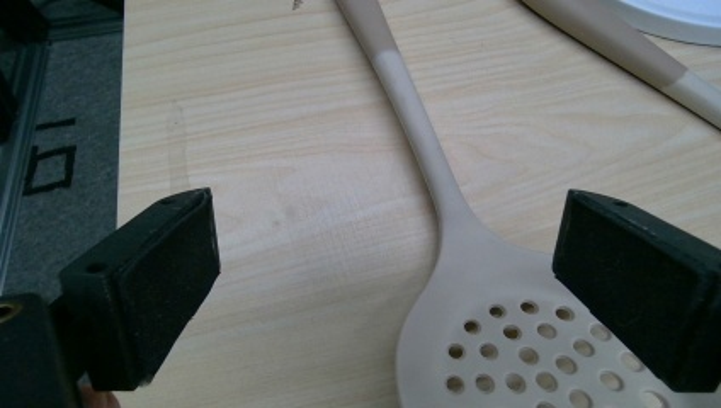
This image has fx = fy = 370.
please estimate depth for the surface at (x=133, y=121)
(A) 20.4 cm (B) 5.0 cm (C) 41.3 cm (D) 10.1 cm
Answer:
(A) 20.4 cm
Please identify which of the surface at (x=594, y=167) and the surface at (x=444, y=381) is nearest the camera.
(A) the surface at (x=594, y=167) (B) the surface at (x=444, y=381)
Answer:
(B) the surface at (x=444, y=381)
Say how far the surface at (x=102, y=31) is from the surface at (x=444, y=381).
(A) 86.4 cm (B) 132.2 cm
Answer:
(B) 132.2 cm
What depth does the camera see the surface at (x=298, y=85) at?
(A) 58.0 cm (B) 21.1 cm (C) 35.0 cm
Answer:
(B) 21.1 cm
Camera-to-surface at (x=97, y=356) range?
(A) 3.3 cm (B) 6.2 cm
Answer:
(B) 6.2 cm
